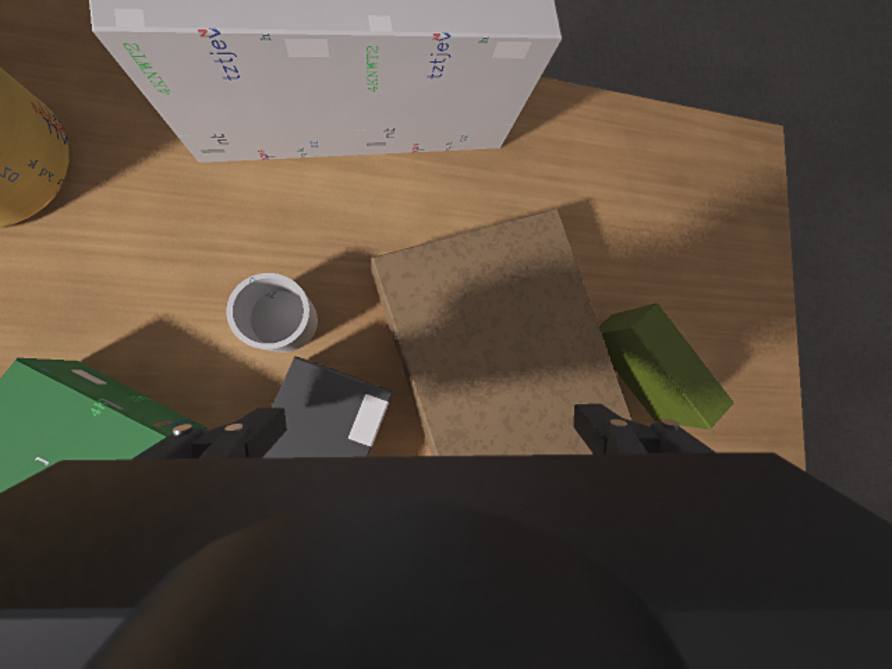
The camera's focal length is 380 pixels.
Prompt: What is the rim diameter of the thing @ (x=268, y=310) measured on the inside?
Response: 2.6 centimetres

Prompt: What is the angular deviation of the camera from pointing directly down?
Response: 13 deg

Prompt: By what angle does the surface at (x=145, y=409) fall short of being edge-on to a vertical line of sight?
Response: 0 deg

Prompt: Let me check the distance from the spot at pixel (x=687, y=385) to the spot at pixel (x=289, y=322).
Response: 18.4 centimetres

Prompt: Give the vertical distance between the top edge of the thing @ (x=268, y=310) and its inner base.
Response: 2.2 centimetres

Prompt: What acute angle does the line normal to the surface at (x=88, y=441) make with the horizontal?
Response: 90 deg

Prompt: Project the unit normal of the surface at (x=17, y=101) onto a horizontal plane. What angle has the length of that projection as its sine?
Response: 89 deg

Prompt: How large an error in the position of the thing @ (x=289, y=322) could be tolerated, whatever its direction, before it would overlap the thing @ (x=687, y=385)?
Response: 14.1 centimetres

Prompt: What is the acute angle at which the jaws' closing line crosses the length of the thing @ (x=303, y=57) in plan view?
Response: 9 deg

